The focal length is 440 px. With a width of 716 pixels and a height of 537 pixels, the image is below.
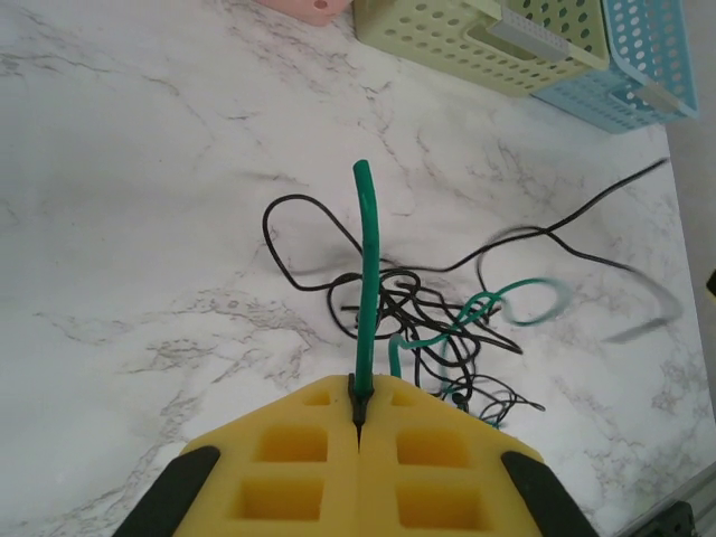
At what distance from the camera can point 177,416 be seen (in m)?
0.211

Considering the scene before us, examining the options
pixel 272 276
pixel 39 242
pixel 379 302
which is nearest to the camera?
pixel 39 242

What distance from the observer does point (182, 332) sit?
0.217 metres

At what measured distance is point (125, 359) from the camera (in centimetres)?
20.1

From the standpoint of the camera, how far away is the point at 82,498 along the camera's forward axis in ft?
0.606

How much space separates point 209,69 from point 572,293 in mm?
373

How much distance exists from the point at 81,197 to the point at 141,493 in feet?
0.456

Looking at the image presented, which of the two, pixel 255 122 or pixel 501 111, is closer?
pixel 255 122

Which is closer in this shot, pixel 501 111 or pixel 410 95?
pixel 410 95

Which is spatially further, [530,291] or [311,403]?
[530,291]

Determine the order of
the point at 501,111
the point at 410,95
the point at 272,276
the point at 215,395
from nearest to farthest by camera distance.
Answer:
the point at 215,395 < the point at 272,276 < the point at 410,95 < the point at 501,111

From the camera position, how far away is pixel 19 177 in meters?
0.188

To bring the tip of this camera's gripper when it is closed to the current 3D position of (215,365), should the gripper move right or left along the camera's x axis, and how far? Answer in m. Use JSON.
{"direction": "left", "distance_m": 0.073}

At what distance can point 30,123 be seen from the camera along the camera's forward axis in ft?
0.633

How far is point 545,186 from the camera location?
426mm

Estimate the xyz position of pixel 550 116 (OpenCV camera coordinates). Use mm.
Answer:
(203, -157, 451)

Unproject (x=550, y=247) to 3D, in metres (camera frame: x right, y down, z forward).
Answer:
(0.187, -0.019, 0.418)

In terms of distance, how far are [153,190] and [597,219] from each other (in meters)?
0.451

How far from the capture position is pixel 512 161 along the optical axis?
40.1 centimetres

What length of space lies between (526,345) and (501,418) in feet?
0.226

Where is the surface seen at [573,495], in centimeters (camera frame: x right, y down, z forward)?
(19.3, 20.2, 38.3)

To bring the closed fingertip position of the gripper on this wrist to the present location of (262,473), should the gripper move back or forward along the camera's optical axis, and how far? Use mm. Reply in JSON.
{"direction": "back", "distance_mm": 35}

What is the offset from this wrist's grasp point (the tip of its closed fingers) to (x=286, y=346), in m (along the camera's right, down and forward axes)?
(-0.040, 0.015, 0.153)

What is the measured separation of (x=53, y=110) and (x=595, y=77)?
0.408 meters

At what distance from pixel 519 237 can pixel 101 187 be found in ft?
1.066

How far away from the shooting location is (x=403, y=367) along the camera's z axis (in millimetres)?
294

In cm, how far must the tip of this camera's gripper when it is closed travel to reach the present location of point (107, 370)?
15.4
